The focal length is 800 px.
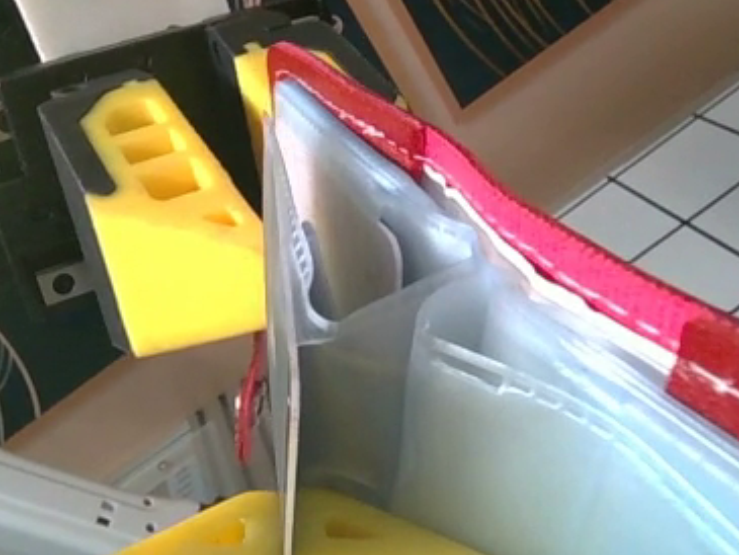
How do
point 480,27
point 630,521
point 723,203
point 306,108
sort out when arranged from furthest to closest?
point 480,27, point 723,203, point 306,108, point 630,521

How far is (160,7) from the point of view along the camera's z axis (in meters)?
0.194

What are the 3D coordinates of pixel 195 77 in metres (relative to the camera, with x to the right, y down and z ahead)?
(-0.043, -0.049, 0.191)

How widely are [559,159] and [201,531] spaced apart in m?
0.825

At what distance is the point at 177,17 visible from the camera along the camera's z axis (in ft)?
0.648

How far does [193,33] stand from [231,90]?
18 millimetres

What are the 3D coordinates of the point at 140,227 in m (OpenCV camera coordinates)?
(-0.040, -0.009, 0.135)

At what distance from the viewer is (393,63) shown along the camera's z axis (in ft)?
2.454

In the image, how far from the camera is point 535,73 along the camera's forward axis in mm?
807

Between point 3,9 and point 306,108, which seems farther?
point 3,9

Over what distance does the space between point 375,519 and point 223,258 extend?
0.064 meters

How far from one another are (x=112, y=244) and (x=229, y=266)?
0.022 metres

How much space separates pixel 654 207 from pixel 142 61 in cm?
63.7

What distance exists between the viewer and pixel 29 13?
181mm

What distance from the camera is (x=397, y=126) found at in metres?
0.096

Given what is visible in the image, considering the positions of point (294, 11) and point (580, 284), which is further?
point (294, 11)

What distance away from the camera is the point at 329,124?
0.107 metres

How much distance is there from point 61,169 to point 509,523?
0.114 meters

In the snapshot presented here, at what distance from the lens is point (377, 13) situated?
0.719 meters

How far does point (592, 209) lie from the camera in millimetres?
778

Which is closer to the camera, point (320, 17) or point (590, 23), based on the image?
point (320, 17)

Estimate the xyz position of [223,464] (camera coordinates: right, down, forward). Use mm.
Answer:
(-143, 183, 780)

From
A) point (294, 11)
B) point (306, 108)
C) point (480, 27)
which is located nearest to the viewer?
point (306, 108)
